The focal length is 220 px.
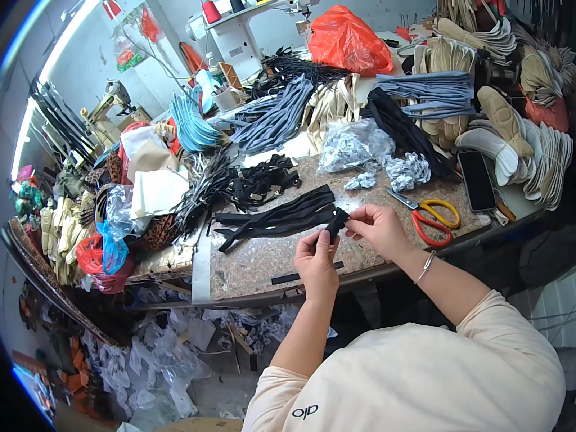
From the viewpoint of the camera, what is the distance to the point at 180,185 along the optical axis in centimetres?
68.4

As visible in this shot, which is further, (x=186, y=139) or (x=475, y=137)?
(x=186, y=139)

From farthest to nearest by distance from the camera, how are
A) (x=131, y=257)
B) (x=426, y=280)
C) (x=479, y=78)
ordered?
1. (x=131, y=257)
2. (x=479, y=78)
3. (x=426, y=280)

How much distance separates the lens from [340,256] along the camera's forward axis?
17.49 inches

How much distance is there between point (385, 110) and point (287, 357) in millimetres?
621

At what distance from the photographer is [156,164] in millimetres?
713

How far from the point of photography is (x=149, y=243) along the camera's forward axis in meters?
0.637

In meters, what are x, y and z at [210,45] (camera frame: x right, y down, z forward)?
(-0.361, -0.721, 0.698)

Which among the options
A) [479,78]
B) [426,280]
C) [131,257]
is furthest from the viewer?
[131,257]

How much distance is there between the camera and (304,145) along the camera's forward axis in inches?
25.45

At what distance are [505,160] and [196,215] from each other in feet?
2.796

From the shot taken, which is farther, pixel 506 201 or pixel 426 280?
pixel 506 201

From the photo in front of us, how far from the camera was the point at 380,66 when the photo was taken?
54.0 cm

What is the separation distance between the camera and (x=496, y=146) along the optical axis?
0.341 m

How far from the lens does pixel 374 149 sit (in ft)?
1.757

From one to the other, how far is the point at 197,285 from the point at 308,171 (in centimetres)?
43.1

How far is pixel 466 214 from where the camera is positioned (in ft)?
1.240

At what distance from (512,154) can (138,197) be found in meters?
1.034

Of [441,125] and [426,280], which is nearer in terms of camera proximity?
[426,280]

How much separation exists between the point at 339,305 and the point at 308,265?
0.323 meters

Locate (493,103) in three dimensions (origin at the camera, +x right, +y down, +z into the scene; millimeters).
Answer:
(467, -264, 291)

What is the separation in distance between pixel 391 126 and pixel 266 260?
0.466m

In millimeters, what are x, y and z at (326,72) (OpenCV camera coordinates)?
(114, -482, 621)
